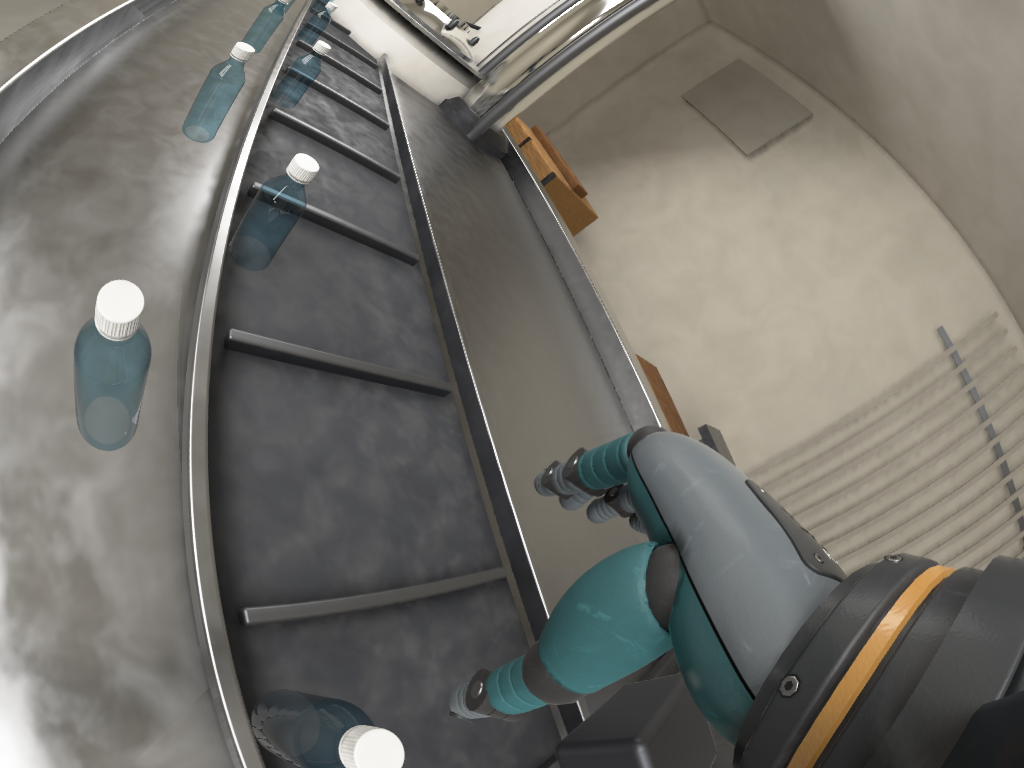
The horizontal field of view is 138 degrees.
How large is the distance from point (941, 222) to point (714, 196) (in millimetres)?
1834

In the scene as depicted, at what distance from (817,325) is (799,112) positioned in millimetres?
1833

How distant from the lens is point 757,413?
2480 mm

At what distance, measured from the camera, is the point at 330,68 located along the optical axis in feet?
2.94

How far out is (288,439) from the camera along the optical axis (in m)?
0.38

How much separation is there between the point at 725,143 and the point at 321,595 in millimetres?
3862

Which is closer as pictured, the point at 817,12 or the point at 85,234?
the point at 85,234

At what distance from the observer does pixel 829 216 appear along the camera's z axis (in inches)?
89.74

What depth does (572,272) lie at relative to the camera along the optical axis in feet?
4.71

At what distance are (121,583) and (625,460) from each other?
357 mm

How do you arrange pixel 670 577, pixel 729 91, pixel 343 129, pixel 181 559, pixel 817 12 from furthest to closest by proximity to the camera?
1. pixel 729 91
2. pixel 817 12
3. pixel 343 129
4. pixel 181 559
5. pixel 670 577

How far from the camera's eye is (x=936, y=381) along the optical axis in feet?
5.62

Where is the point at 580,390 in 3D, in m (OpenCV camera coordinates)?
(0.171, 0.016, 1.053)

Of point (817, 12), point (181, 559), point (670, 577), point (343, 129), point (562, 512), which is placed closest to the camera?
point (670, 577)

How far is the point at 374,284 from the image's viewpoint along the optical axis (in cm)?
60.8

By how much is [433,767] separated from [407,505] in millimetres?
288

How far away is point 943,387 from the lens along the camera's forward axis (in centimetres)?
167.5

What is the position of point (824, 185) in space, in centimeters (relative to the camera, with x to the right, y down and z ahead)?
(230.1, -146.2, 230.7)

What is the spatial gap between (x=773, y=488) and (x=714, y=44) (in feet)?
13.52

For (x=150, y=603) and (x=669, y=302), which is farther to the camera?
(x=669, y=302)

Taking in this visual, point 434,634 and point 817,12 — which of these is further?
point 817,12

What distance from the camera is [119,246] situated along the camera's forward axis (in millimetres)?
301

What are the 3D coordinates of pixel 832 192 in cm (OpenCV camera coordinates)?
(233.3, -139.4, 226.6)
